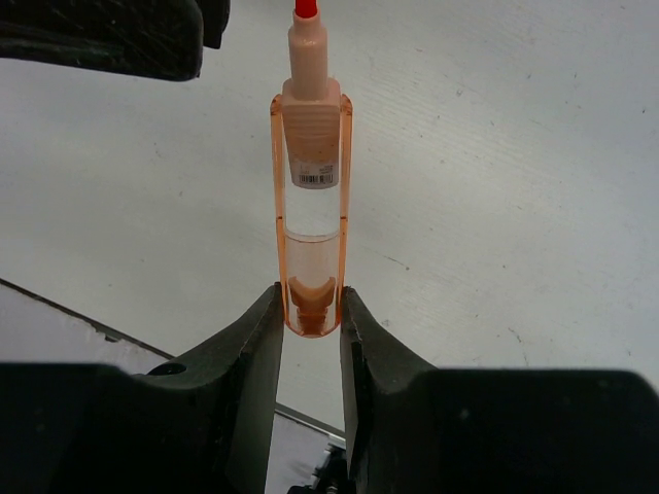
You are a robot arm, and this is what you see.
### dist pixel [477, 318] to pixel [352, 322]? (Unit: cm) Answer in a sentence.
It comes to 24.0 cm.

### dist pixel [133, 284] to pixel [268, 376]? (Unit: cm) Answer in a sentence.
It comes to 26.7 cm.

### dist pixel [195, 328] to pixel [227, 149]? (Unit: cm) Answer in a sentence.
It comes to 14.9 cm.

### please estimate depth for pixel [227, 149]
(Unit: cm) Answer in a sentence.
It's about 30.2 cm away.

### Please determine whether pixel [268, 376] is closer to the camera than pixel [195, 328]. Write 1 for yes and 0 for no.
1

